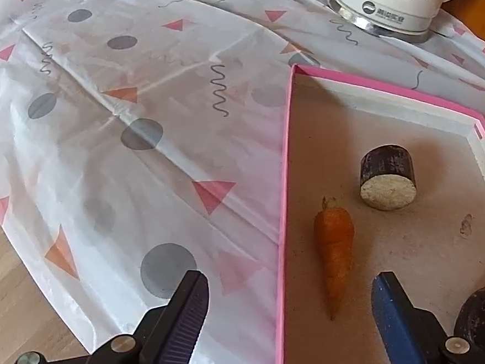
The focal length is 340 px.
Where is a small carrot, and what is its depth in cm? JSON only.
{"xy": [334, 254], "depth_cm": 17.8}
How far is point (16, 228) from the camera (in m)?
0.176
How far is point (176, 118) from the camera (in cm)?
23.4
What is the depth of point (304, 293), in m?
0.173
